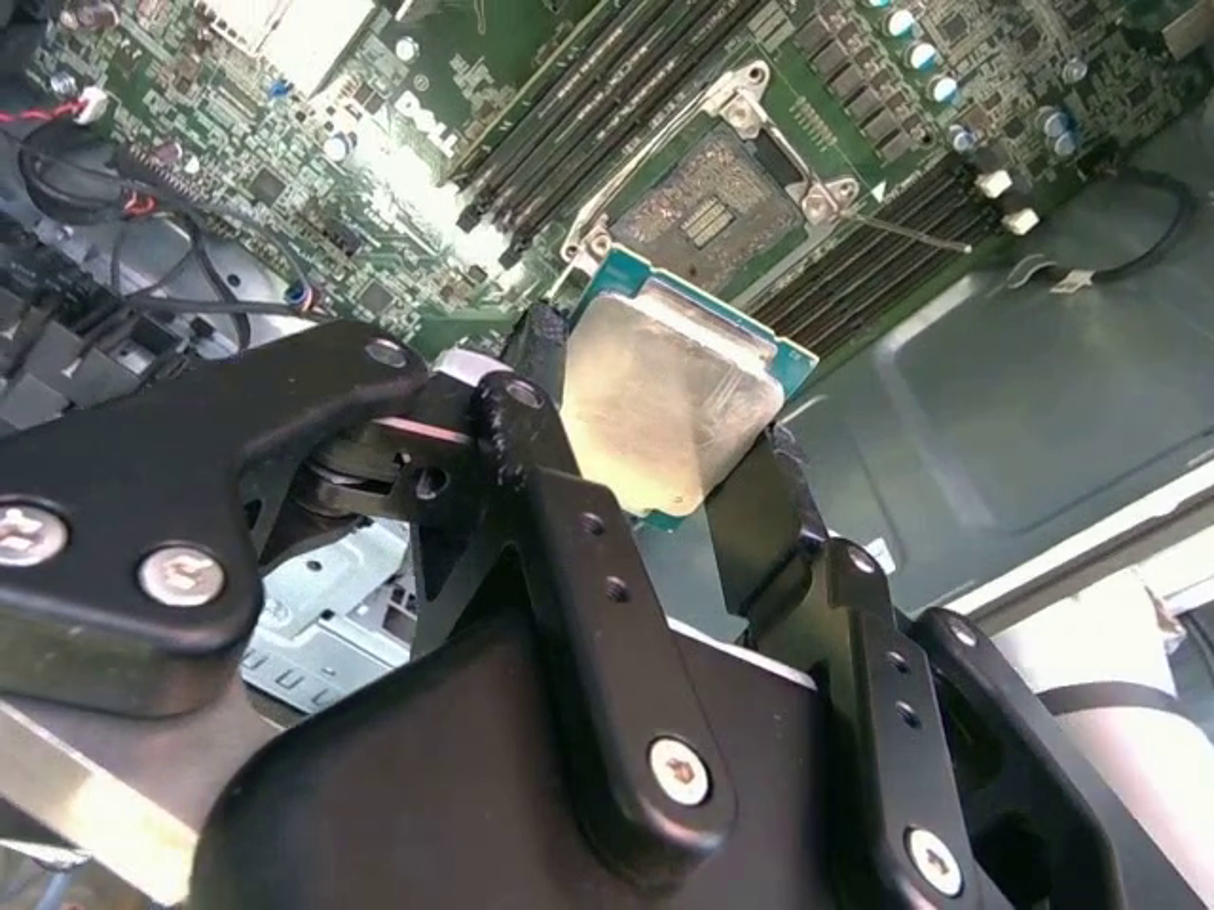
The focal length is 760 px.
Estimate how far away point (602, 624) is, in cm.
7.2
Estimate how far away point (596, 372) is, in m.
0.14
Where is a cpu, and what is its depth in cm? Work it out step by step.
Pixel: (664, 399)
Edge pixels: (567, 343), (747, 448)
Size in the image = √((747 − 567)² + (448 − 343)²) = 208 px
Real size ≈ 4.1 cm
Distance = focal length × real size / size in the image = 760 × 4.1 / 208 = 15.0 cm
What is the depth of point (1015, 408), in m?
0.25
